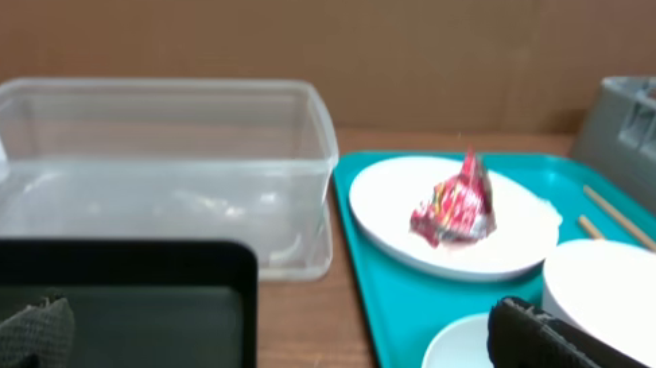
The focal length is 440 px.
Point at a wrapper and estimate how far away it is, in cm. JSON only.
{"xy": [450, 219], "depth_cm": 36.1}
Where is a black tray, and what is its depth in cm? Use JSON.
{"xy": [163, 294], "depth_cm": 32.9}
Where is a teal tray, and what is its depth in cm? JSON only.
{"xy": [414, 301], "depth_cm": 33.2}
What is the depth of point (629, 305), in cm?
31.1
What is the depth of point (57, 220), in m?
0.324
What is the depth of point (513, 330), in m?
0.086
